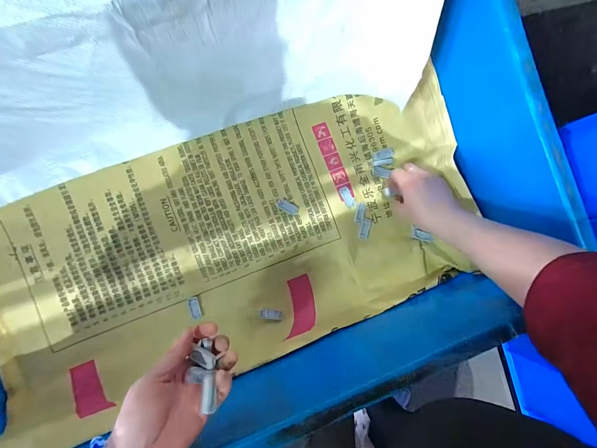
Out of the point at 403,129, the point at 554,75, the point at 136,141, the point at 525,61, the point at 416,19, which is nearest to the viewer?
the point at 525,61

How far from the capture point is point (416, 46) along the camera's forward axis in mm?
403

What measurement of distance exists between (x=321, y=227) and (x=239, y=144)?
191mm

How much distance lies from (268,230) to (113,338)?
0.286 m

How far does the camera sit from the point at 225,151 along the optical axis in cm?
51.0

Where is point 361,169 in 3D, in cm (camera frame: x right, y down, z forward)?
(10.9, -9.3, 54.4)

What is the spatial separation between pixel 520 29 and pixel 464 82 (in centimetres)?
8.5

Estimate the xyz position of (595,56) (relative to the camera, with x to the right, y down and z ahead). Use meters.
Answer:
(0.597, -0.338, 0.635)

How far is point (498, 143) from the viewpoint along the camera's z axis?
409mm

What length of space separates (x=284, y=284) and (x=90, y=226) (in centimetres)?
30.9

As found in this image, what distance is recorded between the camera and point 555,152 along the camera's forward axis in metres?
0.348

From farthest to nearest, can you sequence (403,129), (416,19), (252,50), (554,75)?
(554,75) → (403,129) → (252,50) → (416,19)

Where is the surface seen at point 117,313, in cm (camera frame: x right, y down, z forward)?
(-27.6, 13.7, 48.1)

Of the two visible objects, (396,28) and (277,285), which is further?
(277,285)

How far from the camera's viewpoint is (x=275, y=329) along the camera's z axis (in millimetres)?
506

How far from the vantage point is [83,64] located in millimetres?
363

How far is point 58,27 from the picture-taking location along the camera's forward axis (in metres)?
0.313

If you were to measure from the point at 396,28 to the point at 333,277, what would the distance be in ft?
1.195

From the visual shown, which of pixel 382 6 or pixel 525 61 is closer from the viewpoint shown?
pixel 525 61

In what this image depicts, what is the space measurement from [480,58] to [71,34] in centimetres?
46.3

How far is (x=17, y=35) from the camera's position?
1.005 feet

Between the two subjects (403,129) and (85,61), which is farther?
(403,129)

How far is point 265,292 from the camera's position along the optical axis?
51.3cm
